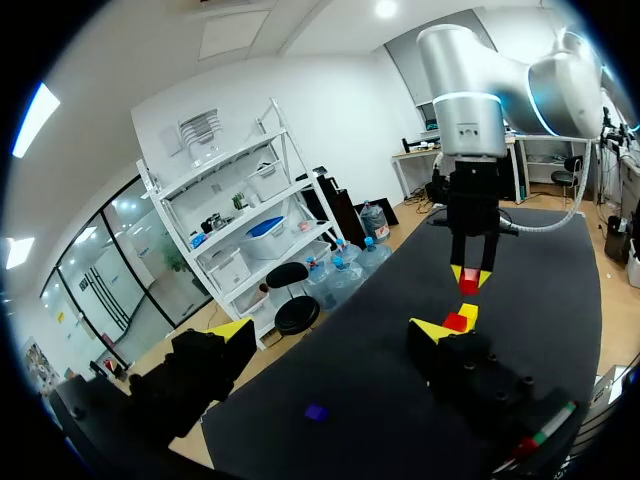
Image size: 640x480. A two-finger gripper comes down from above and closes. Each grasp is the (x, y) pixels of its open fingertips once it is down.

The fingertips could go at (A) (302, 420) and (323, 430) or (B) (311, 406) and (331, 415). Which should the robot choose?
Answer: B

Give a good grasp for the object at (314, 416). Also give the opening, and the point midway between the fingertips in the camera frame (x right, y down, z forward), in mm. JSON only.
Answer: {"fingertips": [[304, 422], [334, 404]], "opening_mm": 71, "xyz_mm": [-21, 323, 306]}

